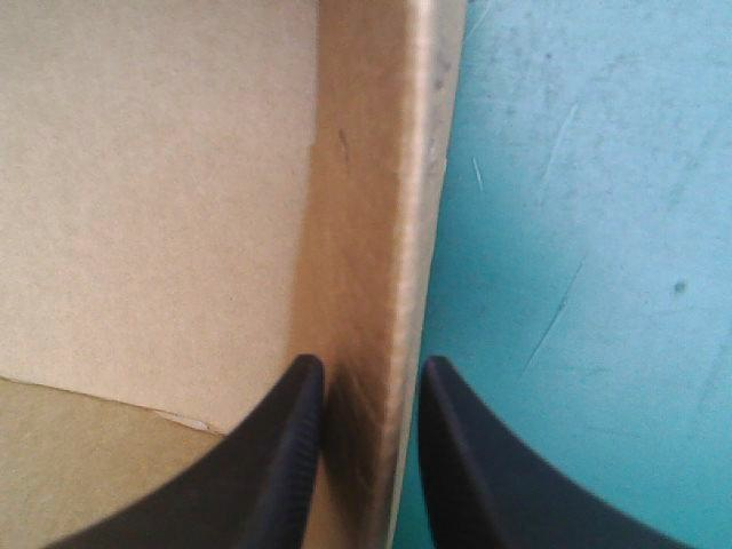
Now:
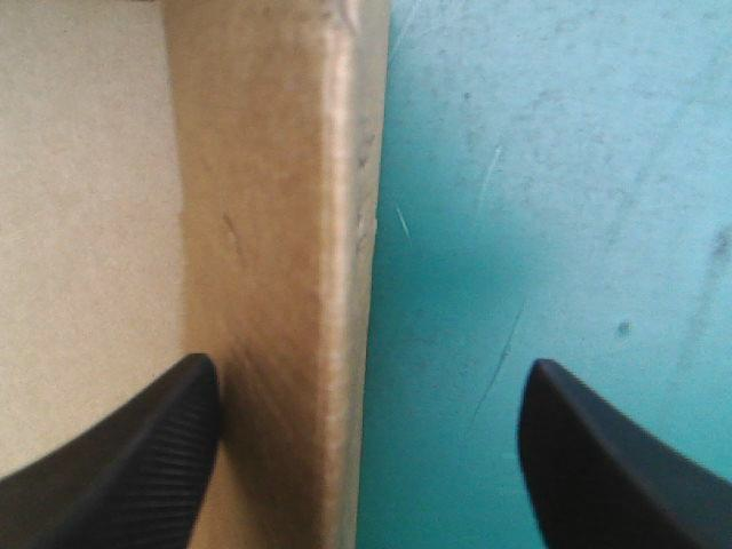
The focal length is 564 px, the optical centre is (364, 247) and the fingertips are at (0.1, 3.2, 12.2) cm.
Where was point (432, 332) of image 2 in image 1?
[494, 279]
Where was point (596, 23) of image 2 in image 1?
out of view
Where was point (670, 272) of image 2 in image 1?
[729, 237]
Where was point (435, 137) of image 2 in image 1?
[515, 93]
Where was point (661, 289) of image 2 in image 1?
[720, 252]
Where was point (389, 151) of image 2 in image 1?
[471, 104]
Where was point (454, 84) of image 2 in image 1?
[538, 44]
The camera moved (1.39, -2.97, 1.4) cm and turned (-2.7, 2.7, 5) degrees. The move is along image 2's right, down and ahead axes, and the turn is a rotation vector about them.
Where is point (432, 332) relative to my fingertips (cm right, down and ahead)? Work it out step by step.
Match in image 1: (494, 279)
Lens distortion: small
Corrected for the turn = (494, 279) rotated by (2.7, -2.7, -5) degrees = (467, 242)
Shift in y = 242 - 332 = -90 px
Pixels from centre = 242 - 247 = -5 px
Depth = (focal length * move down - pixels from centre * move ahead) / shift = (564 * (-2.97) - (-5) * 1.4) / (-90) = (-1675.08 - (-7)) / (-90) = -1668.08 / (-90) = 18.5 cm
Right of the camera = (x - centre x) * depth / focal length = (432 - 364) * 18.5 / 564 = 2.2 cm
Down from the camera = (y - centre y) * depth / focal length = (332 - 247) * 18.5 / 564 = 2.8 cm
From the fingertips = (right, down, depth) - fingertips = (2.2, 2.8, 18.5) - (0.1, 3.2, 12.2) = (2.1, -0.4, 6.3) cm
Is that point where the fingertips would close? no
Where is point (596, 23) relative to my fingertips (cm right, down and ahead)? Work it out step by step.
Match in image 1: out of view, so can't triangulate
Depth by eye ≈ 16.2 cm
Right of the camera = (x - centre x) * depth / focal length = (596 - 364) * 16.2 / 564 = 6.7 cm
Down from the camera = (y - centre y) * depth / focal length = (23 - 247) * 16.2 / 564 = -6.4 cm
From the fingertips = (right, down, depth) - fingertips = (6.7, -6.4, 16.2) - (0.1, 3.2, 12.2) = (6.6, -9.6, 4.0) cm
Is that point where the fingertips would close? no
